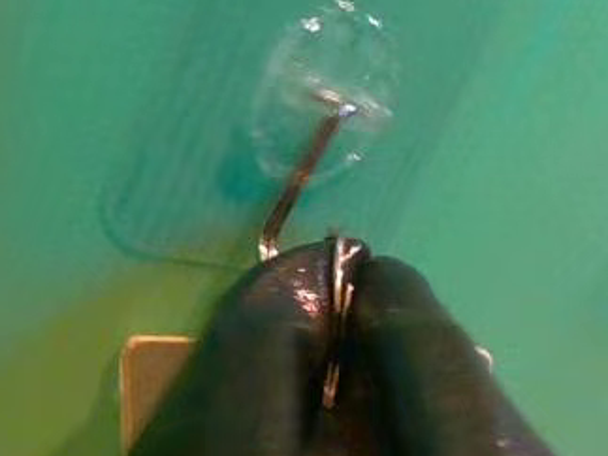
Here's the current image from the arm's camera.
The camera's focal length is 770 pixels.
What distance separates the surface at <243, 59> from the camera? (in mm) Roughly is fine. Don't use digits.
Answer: ninety-seven millimetres
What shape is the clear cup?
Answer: Oval
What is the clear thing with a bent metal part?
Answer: It looks like a clear suction cup hook.
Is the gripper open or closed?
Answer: Closed, or nearly so
